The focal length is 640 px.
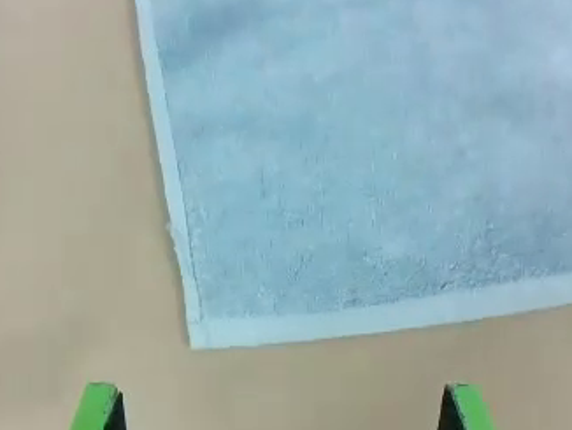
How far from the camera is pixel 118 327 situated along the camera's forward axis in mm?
321

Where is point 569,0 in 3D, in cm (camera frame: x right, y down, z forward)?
(14.5, -11.0, 29.2)

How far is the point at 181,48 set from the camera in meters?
0.29

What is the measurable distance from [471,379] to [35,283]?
0.24 meters

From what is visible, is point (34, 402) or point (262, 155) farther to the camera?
point (34, 402)

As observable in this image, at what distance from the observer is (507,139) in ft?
1.01

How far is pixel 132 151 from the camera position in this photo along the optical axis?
0.979 ft

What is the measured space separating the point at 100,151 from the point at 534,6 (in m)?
0.23

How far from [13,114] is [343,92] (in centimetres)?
16.0

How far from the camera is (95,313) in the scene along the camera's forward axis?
1.046 ft

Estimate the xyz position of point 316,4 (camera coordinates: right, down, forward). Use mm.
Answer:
(15, -98, 286)

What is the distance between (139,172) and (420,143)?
0.14 m

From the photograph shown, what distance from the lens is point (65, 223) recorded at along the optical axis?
1.002ft

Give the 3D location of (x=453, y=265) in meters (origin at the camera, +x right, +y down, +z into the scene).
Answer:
(0.088, 0.026, 0.324)

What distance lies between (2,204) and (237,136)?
4.89 inches

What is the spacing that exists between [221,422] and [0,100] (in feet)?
0.68

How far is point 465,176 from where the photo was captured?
31.3 cm

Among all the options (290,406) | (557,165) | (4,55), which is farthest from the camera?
(290,406)

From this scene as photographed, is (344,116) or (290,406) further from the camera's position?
(290,406)

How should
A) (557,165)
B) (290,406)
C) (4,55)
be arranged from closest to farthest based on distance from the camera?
(4,55), (557,165), (290,406)

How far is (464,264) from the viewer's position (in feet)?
1.06

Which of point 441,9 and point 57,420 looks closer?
point 441,9

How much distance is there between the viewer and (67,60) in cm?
28.5
